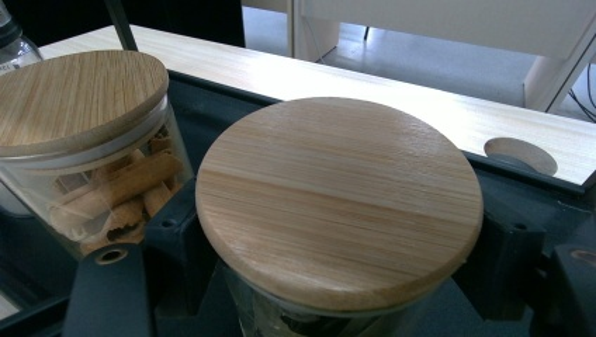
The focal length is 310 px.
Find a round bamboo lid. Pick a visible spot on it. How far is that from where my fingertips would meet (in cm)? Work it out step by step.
Where the fingertips would meet: pixel (322, 187), depth ≈ 11.2 cm
Round bamboo lid: pixel (339, 201), depth ≈ 6.7 cm
Ahead = object depth − fingertip depth = 6.7 − 11.2 = -4.5 cm
Right of the fingertips ≈ 0.0 cm
Down from the fingertips ≈ 0.0 cm
Distance = √(ahead² + right² + down²) = √((-4.5)² + 0.0² + 0.0²) = 4.5 cm
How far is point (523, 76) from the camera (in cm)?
180.9
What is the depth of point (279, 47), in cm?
200.5
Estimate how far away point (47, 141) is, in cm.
8.1
